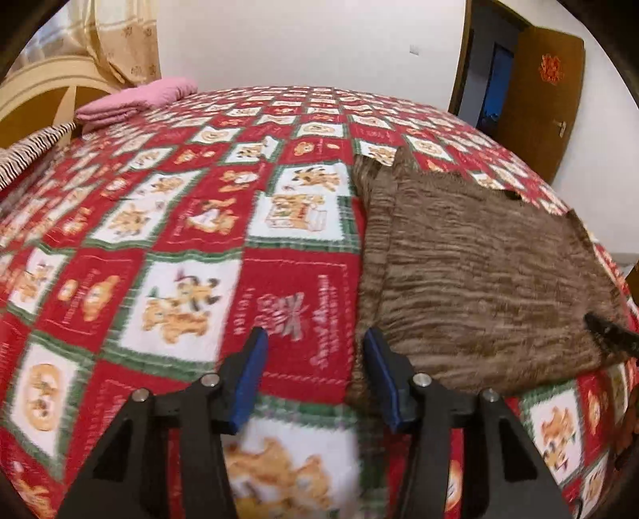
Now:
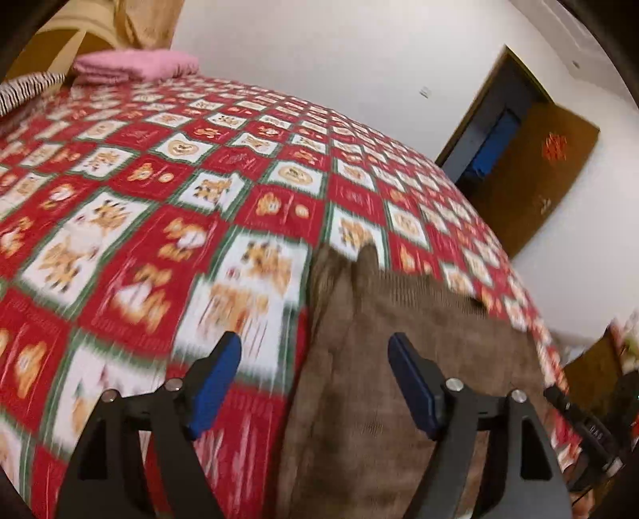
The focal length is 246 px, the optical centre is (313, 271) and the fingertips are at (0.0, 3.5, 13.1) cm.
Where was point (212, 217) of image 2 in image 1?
[259, 163]
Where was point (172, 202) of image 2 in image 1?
[220, 164]
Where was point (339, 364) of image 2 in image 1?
[396, 217]
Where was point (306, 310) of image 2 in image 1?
[356, 197]
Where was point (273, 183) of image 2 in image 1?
[302, 136]
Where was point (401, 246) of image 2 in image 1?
[427, 160]
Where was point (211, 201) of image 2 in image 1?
[254, 157]
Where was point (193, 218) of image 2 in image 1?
[242, 168]
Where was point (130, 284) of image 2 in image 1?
[200, 212]
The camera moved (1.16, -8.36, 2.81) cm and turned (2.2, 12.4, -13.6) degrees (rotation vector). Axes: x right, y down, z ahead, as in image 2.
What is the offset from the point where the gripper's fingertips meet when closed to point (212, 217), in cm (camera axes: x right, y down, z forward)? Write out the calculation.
In image 1: (259, 163)
Lens distortion: too large to triangulate
Estimated depth ~ 23.0 cm
Right of the camera ~ -10.2 cm
Down from the camera ~ -5.5 cm
Offset = (right, down, depth) - fingertips = (-10.2, -5.5, 23.0) - (0.0, 3.5, 13.1) = (-10.2, -9.0, 9.9) cm
Between the fingers? no
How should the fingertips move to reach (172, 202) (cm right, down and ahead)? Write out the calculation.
In image 1: (220, 164)
Lens distortion: too large to triangulate
Estimated depth ~ 22.2 cm
Right of the camera ~ -15.0 cm
Down from the camera ~ -7.4 cm
Offset = (right, down, depth) - fingertips = (-15.0, -7.4, 22.2) - (0.0, 3.5, 13.1) = (-15.0, -10.9, 9.1) cm
Between the fingers? no
